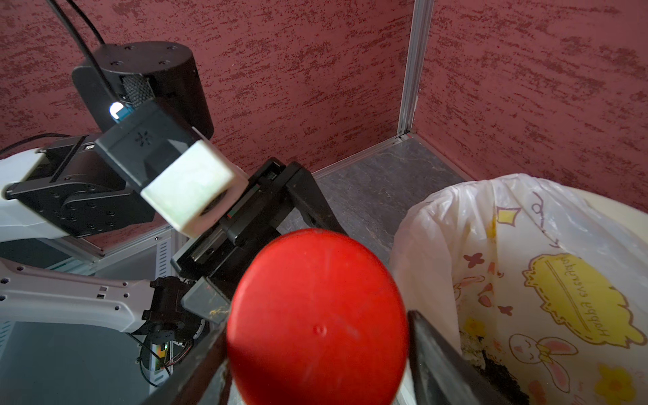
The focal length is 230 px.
1. What depth does the camera see the printed white bag at 526,280 at (cm)?
approximately 25.4 cm
2. Determine the distance from the printed white bag at 526,280 to the cap at 317,326. Use cm.
approximately 29.7 cm
3. how much further is the surface at 166,362 than the cap at 317,326 from the cam
Use cm.
approximately 37.5 cm
4. Estimate the real-world distance between the surface at 192,90 and the surface at 536,36. Use cm.
approximately 55.8 cm
5. The surface at 367,348 — depth (cm)?
approximately 7.5 cm
6. Give me the depth of the surface at 434,311. Use cm.
approximately 21.9 cm
7. Along the viewing direction, how far away is the surface at 504,279 (cm)?
approximately 26.6 cm
8. Depth estimate for the surface at 536,36, please. Use cm.
approximately 39.4 cm
